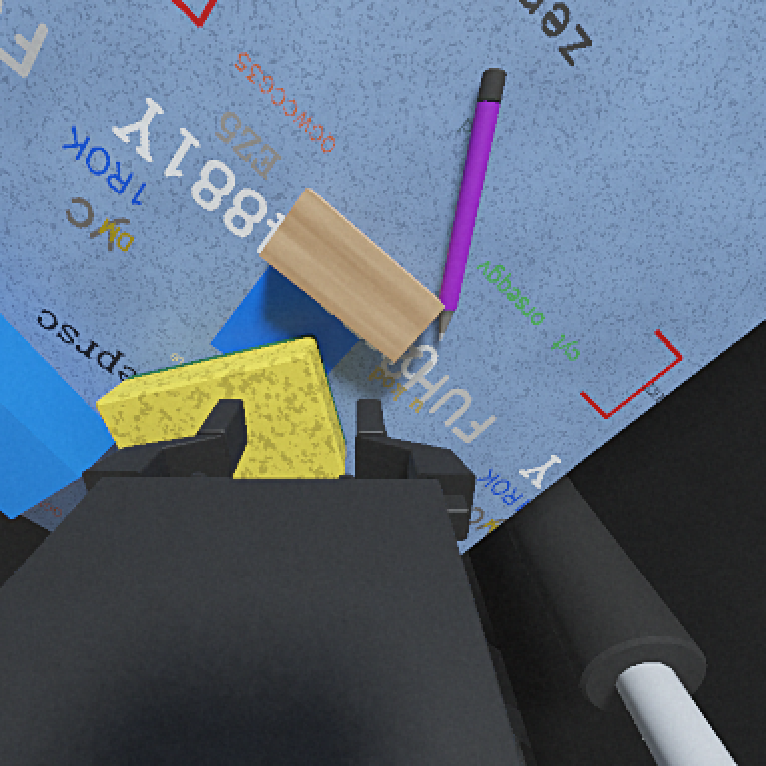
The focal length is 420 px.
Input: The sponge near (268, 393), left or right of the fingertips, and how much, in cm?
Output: Left 2.4 cm.
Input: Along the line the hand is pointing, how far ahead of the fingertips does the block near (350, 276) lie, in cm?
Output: Approximately 6.8 cm.
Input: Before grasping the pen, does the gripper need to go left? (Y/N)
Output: N.
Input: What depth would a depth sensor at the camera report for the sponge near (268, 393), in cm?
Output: Approximately 20.5 cm.
